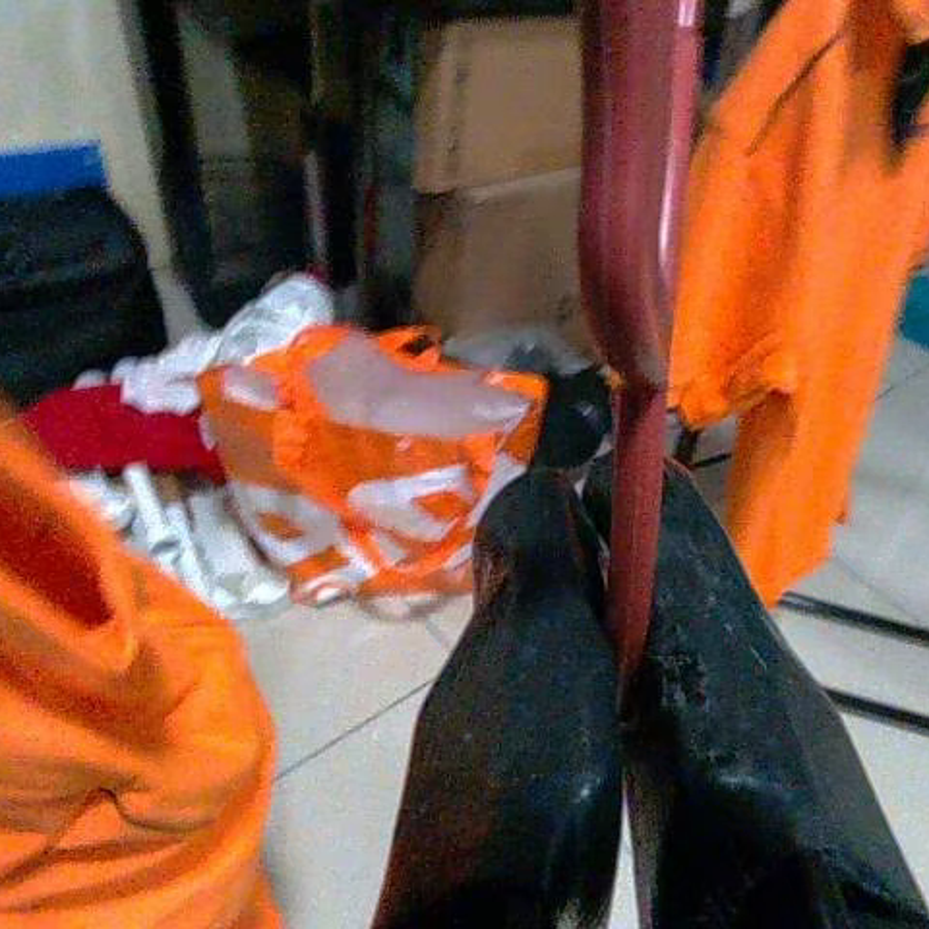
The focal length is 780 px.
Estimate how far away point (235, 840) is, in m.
0.371
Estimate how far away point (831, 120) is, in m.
0.529
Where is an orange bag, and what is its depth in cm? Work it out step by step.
Location: (368, 449)
Edge pixels: (227, 470), (532, 448)
Span in pixels = sqrt((532 - 227)**2 + (470 - 448)**2) = 306 px
Actual span ~ 33.5 cm
Distance from the camera = focal length * actual span / span in pixels = 780 * 33.5 / 306 = 85.4 cm
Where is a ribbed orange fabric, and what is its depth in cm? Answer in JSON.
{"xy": [811, 217], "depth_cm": 56.0}
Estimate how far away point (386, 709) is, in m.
0.840
